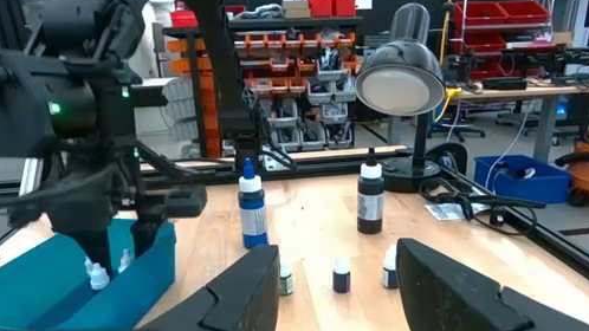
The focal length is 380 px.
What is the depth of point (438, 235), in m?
0.524
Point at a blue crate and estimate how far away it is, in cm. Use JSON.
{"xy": [543, 189], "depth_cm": 229.4}
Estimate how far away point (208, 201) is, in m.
0.676
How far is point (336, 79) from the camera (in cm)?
232.7
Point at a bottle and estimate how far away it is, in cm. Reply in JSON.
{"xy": [369, 180], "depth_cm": 51.3}
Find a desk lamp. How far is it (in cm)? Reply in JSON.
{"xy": [399, 80], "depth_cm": 53.3}
